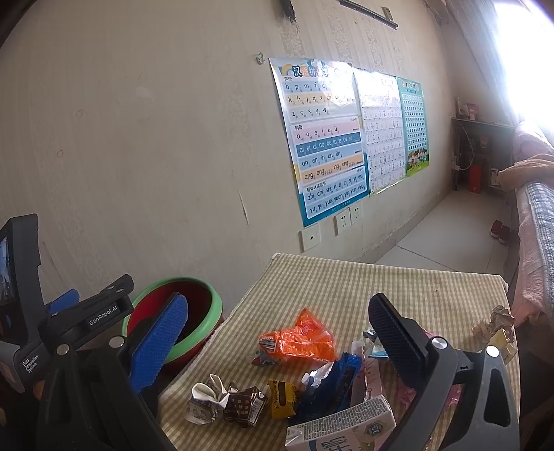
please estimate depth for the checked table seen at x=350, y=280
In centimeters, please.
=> 42.5 centimeters
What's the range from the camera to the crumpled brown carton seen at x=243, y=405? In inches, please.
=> 8.0 inches
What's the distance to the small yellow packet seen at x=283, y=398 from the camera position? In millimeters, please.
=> 204 millimeters
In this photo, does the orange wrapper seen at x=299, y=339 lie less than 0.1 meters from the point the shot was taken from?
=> No
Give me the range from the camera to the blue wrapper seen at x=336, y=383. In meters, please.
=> 0.185 meters
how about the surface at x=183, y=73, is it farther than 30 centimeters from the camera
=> Yes
